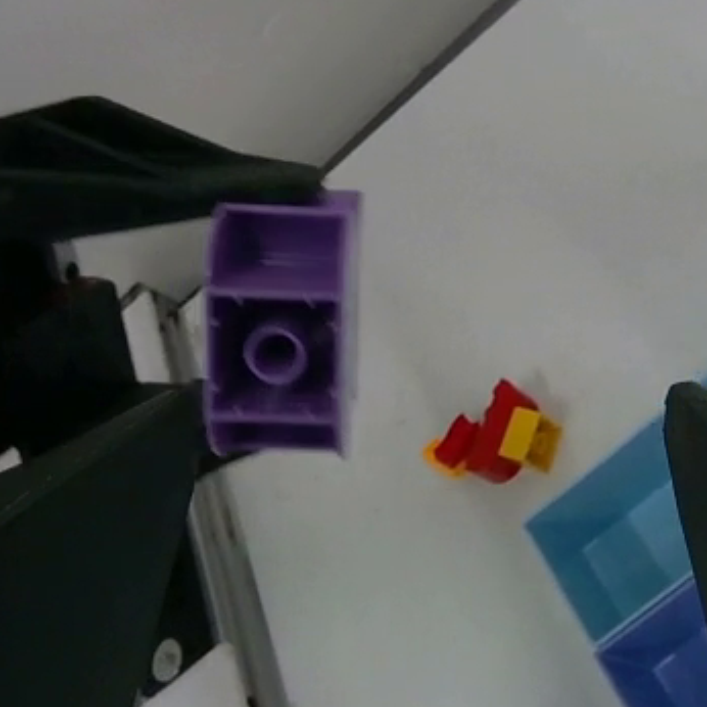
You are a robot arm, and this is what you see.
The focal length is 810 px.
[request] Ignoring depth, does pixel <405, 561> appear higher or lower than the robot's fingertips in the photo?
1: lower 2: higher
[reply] 1
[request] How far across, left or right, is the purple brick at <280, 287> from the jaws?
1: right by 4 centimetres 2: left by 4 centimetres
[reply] 2
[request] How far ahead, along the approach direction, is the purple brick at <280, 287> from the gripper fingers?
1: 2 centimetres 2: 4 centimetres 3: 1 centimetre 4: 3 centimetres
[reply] 2
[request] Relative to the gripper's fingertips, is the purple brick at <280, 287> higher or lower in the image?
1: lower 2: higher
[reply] 2
